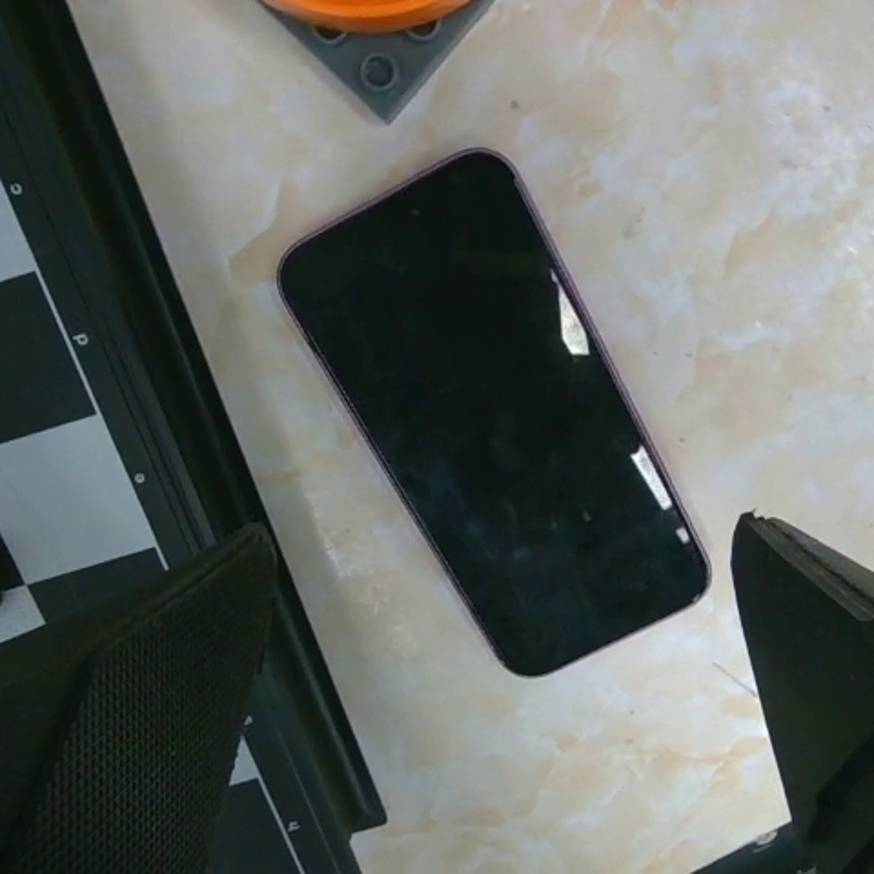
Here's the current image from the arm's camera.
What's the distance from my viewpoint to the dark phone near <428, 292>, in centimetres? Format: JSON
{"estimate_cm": 21}
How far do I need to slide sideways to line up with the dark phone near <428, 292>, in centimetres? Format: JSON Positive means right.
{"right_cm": -2}
